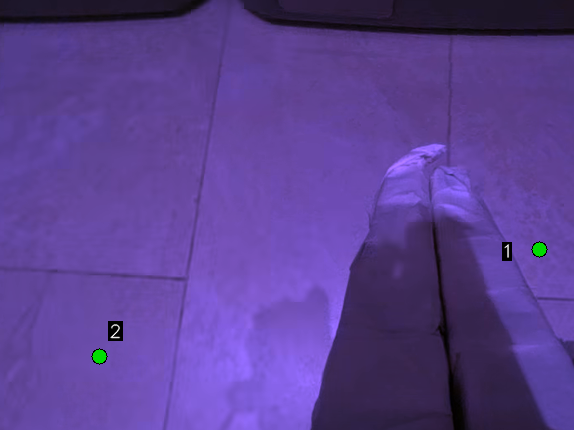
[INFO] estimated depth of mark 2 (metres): 0.712
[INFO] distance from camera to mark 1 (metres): 0.664
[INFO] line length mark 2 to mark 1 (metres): 0.570
